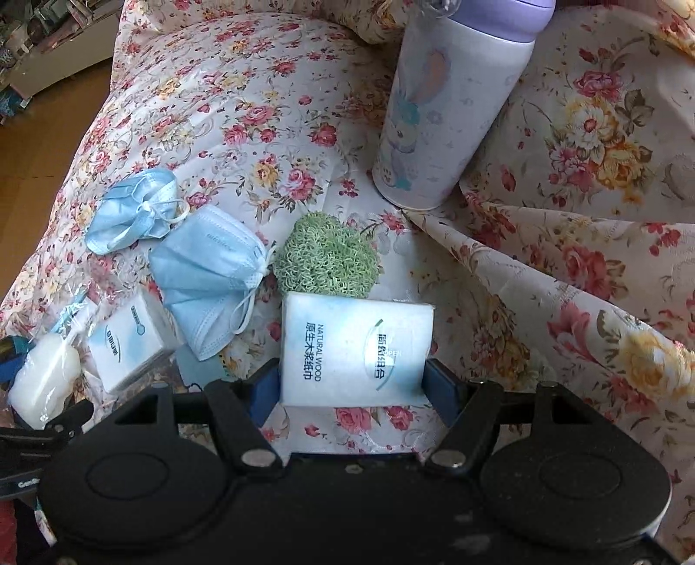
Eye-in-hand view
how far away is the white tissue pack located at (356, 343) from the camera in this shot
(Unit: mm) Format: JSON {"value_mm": 131}
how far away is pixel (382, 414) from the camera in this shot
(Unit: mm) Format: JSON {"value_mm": 203}
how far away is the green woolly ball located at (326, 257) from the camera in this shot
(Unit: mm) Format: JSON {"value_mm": 176}
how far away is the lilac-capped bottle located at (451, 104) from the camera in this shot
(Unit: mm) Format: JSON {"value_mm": 137}
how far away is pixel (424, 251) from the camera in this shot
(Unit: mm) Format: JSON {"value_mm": 222}
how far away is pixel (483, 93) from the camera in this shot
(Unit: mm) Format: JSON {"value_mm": 127}
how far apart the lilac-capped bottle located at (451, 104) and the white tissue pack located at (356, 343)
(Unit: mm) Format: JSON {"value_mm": 123}
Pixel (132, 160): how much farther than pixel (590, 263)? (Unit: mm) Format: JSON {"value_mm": 158}
